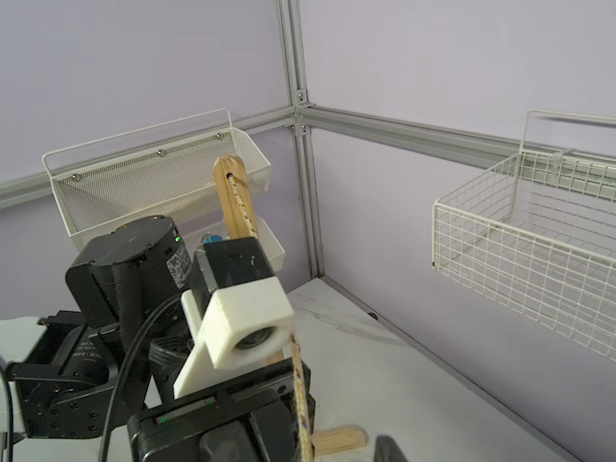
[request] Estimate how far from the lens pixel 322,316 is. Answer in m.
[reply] 0.826m.
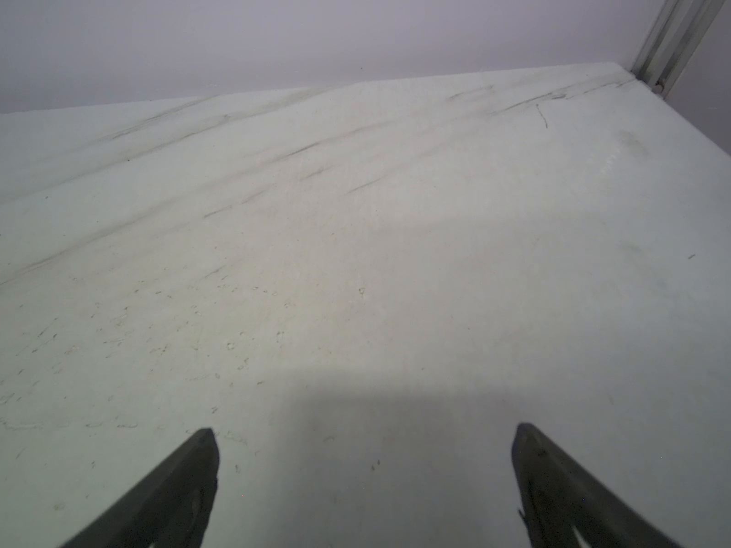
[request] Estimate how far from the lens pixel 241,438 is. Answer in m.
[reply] 0.132m.
